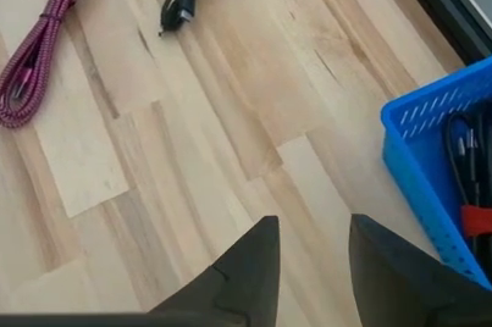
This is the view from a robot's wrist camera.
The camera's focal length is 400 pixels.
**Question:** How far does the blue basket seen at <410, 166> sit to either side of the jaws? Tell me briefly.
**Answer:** 2.3 inches right, more or less.

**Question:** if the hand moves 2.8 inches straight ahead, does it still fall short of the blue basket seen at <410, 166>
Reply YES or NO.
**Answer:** YES

